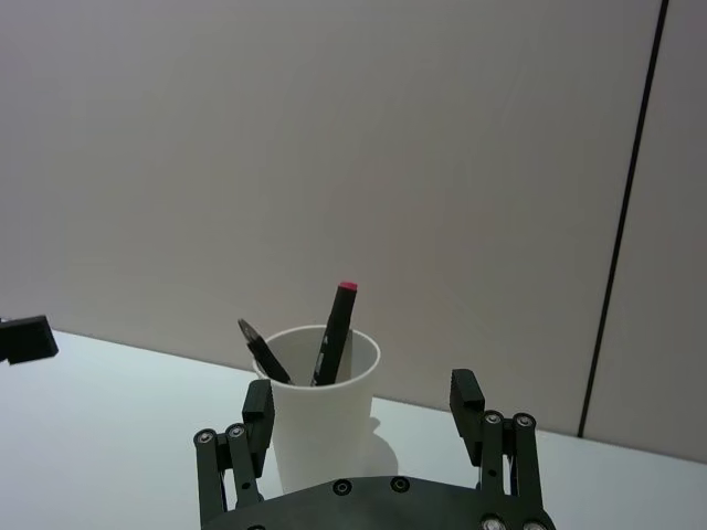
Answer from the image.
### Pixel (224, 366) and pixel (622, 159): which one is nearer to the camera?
Pixel (622, 159) is closer.

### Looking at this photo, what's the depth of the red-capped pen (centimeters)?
Estimated at 32 cm.

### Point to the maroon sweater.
This image doesn't seem to have a maroon sweater in it.

